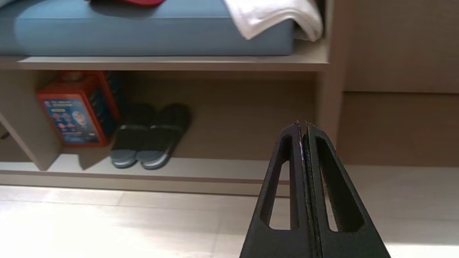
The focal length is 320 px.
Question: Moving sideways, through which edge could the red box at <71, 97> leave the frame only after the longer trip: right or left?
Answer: right

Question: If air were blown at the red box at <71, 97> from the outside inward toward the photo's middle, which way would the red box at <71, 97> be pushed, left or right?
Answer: right

